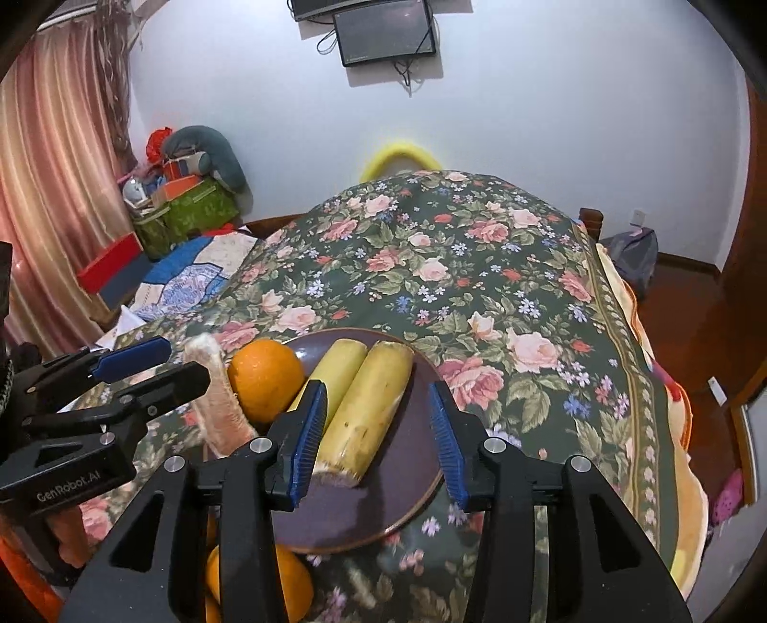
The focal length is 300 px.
Operator: Teleop here, how wide is the banana seen at (355, 433) so I can set the jaws in centimetres? Format: JSON
Robot: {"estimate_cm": 3.6}
Operator: Find the real distance, not the image one, between the dark round plate seen at (334, 520) and the orange seen at (264, 371). [centimetres] Format: JSON
Robot: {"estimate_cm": 11.4}
